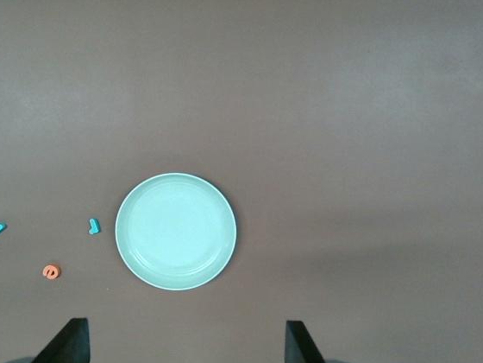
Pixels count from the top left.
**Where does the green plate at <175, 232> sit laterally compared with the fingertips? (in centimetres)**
Approximately 4.8 cm left.

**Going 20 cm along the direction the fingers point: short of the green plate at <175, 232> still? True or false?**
true

